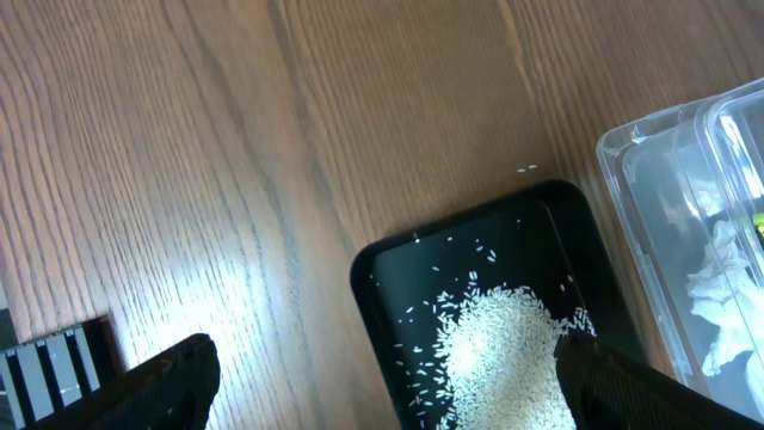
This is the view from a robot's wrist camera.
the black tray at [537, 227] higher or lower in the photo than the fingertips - higher
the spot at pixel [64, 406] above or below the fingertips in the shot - below
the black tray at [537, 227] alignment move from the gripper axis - right by 0.128 m, then down by 0.078 m
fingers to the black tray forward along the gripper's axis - 0.215 m
